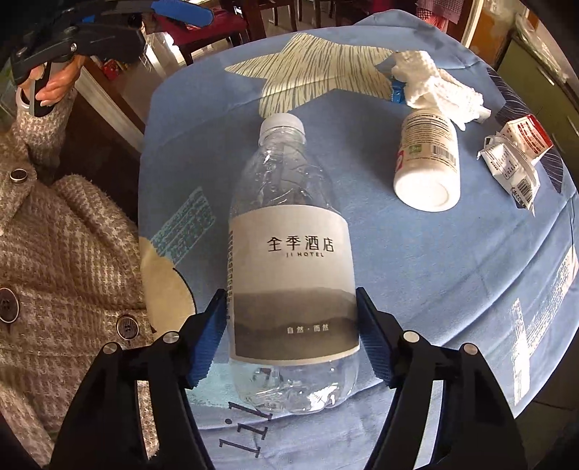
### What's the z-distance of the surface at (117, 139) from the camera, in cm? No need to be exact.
44 cm

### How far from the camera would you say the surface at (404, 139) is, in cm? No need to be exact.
13 cm

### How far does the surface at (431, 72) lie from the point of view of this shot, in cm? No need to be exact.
10 cm

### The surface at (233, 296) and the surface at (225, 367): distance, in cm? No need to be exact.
8 cm

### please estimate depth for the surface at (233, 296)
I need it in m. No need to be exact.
0.09 m

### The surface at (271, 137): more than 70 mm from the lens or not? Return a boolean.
true

